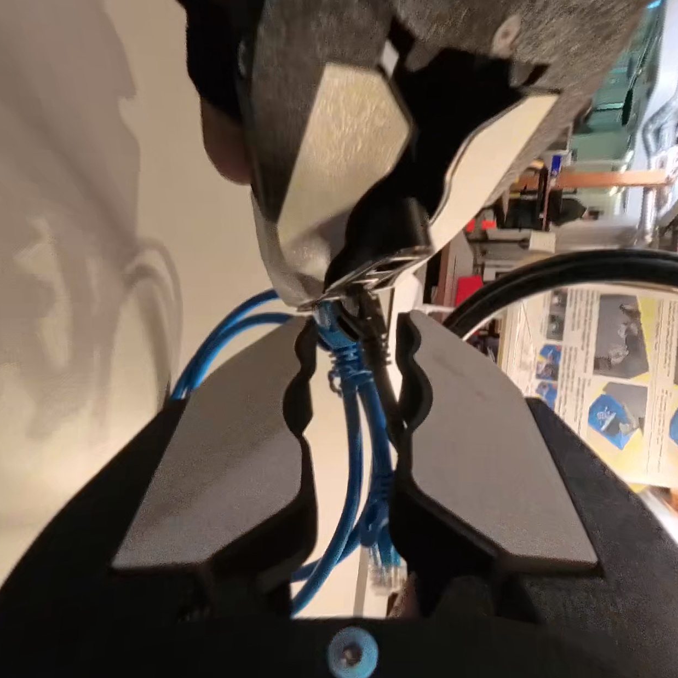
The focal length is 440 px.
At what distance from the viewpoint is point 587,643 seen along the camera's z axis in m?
0.051

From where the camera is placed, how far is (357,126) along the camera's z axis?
9.8 cm

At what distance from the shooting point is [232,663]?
4.9 cm

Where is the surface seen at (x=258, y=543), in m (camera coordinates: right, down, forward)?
(-0.012, 0.031, 0.067)

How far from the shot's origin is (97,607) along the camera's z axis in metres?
0.059

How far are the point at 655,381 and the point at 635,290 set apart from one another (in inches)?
5.41

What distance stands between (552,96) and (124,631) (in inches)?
5.56

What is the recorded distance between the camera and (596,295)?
638mm

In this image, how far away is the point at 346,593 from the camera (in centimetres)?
54.9

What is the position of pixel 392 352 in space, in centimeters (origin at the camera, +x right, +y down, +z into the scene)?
(8.1, 2.2, 62.6)

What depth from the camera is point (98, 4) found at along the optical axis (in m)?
0.197

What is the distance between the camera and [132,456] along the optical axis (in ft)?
0.269

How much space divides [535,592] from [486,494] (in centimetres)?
1.6

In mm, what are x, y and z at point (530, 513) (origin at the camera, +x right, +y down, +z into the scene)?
(31, 28, 67)

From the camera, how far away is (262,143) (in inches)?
3.70
